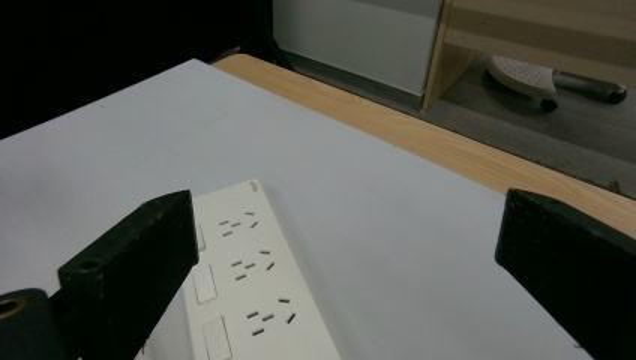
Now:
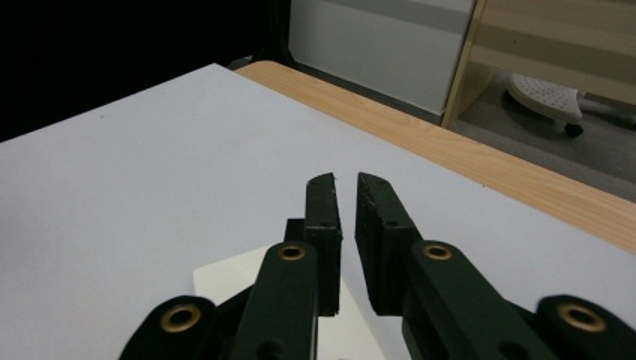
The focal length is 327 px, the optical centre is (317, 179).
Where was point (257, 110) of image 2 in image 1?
[227, 96]
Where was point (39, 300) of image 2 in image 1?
[68, 233]
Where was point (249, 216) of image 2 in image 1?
[215, 175]
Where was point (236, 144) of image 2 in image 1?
[208, 124]
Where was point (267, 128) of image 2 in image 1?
[234, 110]
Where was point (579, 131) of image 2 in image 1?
[554, 106]
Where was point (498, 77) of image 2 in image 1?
[480, 57]
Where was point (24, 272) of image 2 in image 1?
[55, 216]
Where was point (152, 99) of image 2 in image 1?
[142, 91]
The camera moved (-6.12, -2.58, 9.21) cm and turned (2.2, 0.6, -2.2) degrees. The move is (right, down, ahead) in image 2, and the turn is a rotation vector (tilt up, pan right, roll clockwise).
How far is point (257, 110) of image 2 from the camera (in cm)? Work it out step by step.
Match in image 1: (227, 96)
Lens distortion: small
Corrected for the turn = (227, 96) rotated by (-2.2, -0.6, 2.2) degrees = (227, 106)
Shift in x = 227 - 257 = -30 px
Pixels from centre = 227 - 317 = -90 px
Depth = (focal length · move right - pixels from centre · move ahead) / shift = (327 · (-6.12) - (-90) · 9.21) / (-30) = (-2001.24 - (-828.9)) / (-30) = -1172.34 / (-30) = 39.1 cm
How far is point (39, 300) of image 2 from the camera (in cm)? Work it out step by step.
Match in image 1: (68, 233)
Lens distortion: small
Corrected for the turn = (68, 233) rotated by (-2.2, -0.6, 2.2) degrees = (59, 237)
Shift in y = 237 - 300 = -63 px
Pixels from centre = 237 - 179 = 58 px
Depth = (focal length · move down - pixels from centre · move ahead) / shift = (327 · (-2.58) - 58 · 9.21) / (-63) = (-843.66 - 534.18) / (-63) = -1377.84 / (-63) = 21.9 cm
